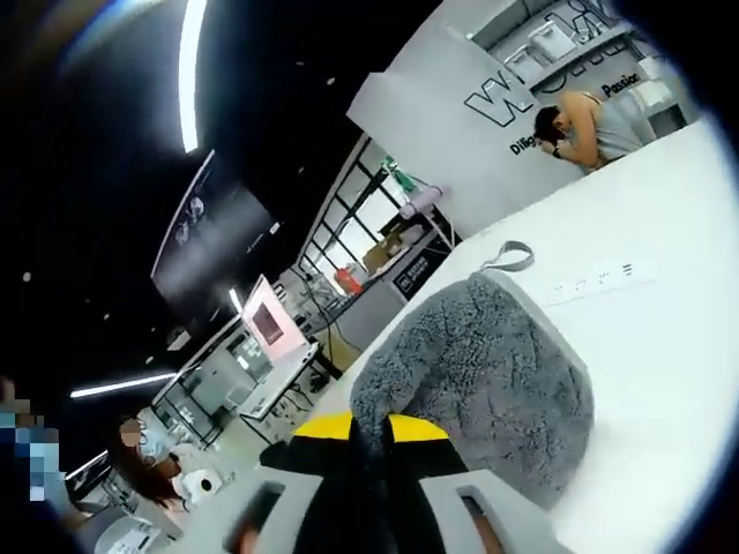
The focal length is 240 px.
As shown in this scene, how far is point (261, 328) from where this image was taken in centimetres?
76.9

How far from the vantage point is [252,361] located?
17.945ft

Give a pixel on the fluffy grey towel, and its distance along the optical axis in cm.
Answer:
(491, 368), 10.5 cm

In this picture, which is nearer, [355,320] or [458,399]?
[458,399]

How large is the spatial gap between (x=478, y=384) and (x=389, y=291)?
2147mm

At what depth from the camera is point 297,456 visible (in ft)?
0.222

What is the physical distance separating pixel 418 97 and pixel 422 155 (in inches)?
26.16

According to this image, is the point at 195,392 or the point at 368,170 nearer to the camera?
the point at 368,170

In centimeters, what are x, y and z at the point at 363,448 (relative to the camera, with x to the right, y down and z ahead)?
(-0.3, 6.6, 9.0)

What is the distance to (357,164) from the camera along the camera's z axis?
3543 mm

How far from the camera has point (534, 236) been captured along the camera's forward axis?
1.652 feet

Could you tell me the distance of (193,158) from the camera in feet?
5.036

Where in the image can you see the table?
[659, 345]

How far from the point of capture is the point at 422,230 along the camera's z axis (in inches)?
100.58

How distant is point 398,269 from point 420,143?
1383 millimetres

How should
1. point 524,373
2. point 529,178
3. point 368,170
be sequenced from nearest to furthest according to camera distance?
point 524,373 → point 529,178 → point 368,170

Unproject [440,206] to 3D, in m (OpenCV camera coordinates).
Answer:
(0.766, -1.004, 2.476)

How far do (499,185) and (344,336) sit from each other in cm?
204.6

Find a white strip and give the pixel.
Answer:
[602, 281]

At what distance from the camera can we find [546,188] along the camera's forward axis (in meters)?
1.639
